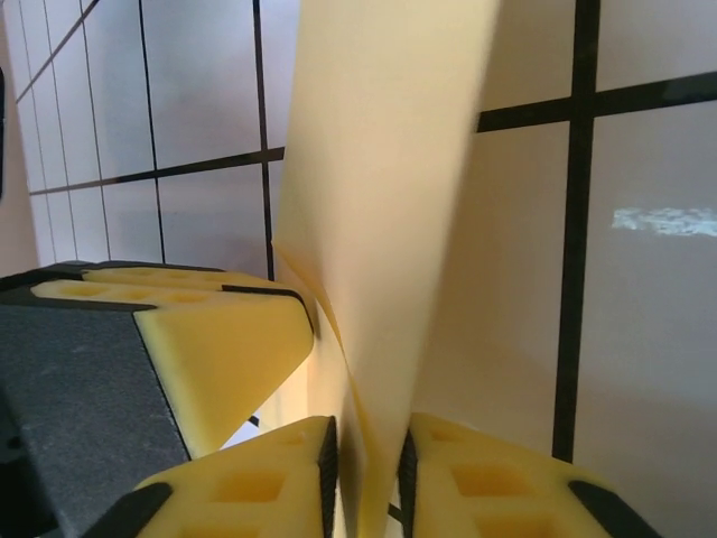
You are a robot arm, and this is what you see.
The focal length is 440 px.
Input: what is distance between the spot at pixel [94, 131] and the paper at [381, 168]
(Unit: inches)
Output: 10.6 in.
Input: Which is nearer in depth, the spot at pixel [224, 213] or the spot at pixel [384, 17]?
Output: The spot at pixel [384, 17].
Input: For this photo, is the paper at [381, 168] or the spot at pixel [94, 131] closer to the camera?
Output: The paper at [381, 168].
